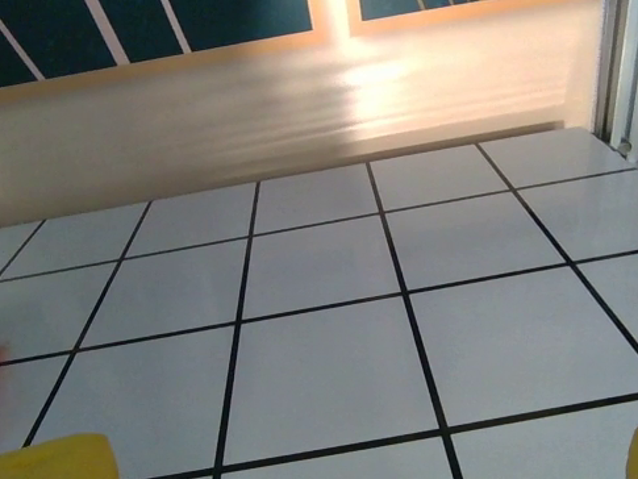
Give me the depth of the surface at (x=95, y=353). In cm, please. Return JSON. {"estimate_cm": 31.0}
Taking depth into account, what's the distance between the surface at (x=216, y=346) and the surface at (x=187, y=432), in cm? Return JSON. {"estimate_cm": 5.8}
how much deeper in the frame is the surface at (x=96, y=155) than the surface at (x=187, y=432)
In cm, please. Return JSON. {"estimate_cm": 24.9}
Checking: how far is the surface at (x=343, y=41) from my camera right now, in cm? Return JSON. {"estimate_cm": 45.5}
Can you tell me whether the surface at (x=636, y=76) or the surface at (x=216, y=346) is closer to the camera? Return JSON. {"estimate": "surface at (x=216, y=346)"}
